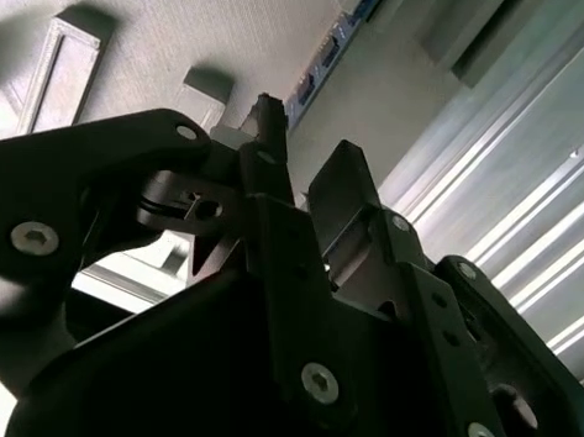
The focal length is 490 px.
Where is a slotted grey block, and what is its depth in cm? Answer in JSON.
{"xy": [80, 31], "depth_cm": 16.2}
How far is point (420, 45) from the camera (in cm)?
17.3
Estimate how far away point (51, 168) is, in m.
0.085
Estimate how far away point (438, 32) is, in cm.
16.2
